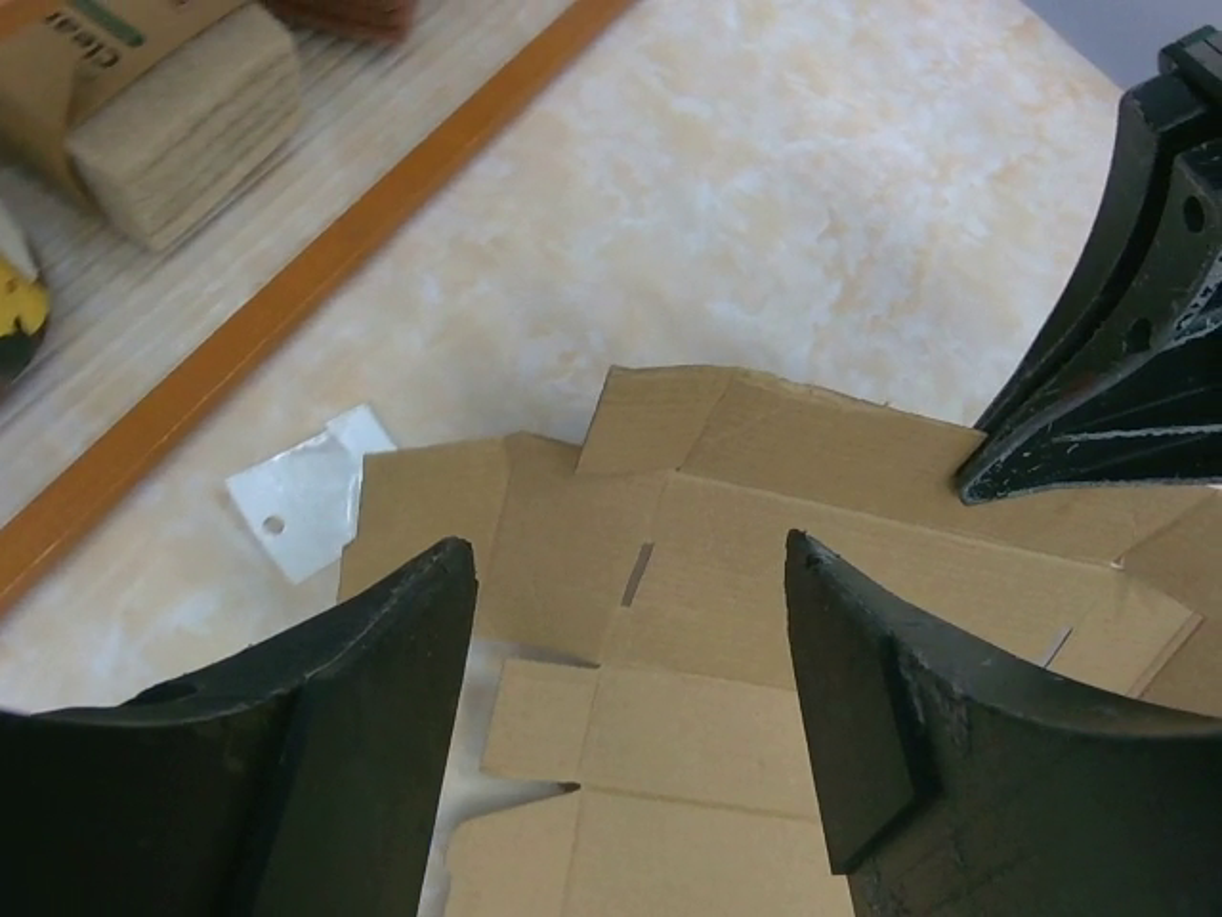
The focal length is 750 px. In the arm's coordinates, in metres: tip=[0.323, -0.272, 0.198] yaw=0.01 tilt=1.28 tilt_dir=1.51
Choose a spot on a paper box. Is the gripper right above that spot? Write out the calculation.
Paper box: at (631, 553)
Spot straight below the gripper: (544, 660)
Gap right in the picture ≈ 0.025 m
Gap up in the picture ≈ 0.033 m
Picture right, in the arm's axes = (cos(yaw), sin(yaw)) = (cos(0.01), sin(0.01)) = (1.000, 0.010)
Picture up, in the arm's axes = (-sin(yaw), cos(yaw)) = (-0.010, 1.000)
Move = gap right * picture right + gap up * picture up = 0.025 * (1.000, 0.010) + 0.033 * (-0.010, 1.000) = (0.025, 0.033) m
New position = tip + move = (0.323, -0.272) + (0.025, 0.033) = (0.348, -0.239) m
Distance to move = sqrt(0.025^2 + 0.033^2) = 0.041 m
Lined up (within 0.02 m)? 0.041 >= 0.02, so no
